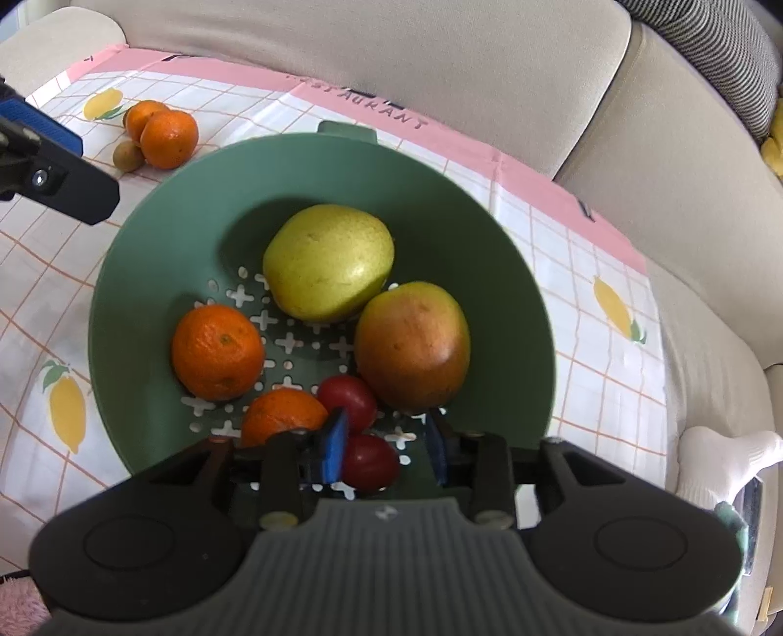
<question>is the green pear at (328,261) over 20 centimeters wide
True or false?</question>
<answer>false</answer>
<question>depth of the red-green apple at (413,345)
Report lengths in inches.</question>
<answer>6.6 inches</answer>
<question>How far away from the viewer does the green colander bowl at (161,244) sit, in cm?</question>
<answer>14.7 centimeters</answer>
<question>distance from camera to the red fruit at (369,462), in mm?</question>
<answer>168 millimeters</answer>
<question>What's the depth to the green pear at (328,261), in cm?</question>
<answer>17.1 centimeters</answer>
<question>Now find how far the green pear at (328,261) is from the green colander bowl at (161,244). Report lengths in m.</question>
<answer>0.082 meters</answer>
